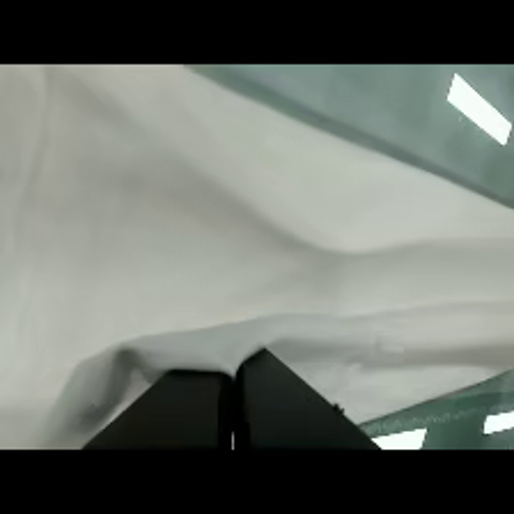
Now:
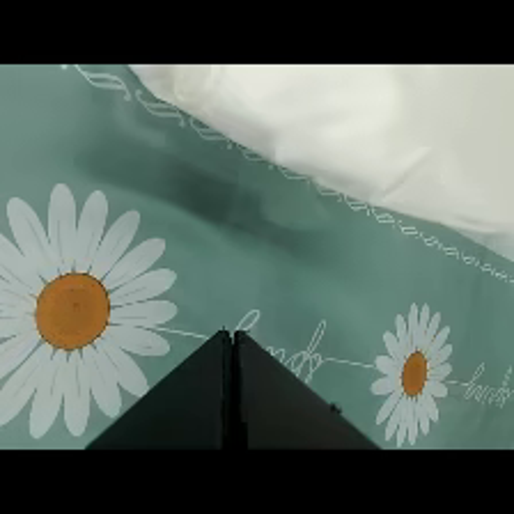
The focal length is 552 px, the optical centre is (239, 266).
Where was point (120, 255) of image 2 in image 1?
out of view
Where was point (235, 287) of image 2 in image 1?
out of view
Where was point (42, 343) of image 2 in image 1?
out of view
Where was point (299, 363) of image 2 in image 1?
out of view
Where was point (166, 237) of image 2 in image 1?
out of view
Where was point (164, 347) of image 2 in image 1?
out of view
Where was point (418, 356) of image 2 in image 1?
out of view
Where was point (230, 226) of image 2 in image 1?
out of view
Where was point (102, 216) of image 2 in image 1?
out of view
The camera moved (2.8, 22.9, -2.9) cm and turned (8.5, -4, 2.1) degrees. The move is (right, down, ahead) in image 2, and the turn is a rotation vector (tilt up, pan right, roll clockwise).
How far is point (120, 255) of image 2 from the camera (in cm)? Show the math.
Same point in image 1: out of view, so can't triangulate
Depth ≈ 28.3 cm
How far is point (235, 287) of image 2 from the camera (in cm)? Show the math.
Same point in image 1: out of view, so can't triangulate
Depth ≈ 33.4 cm
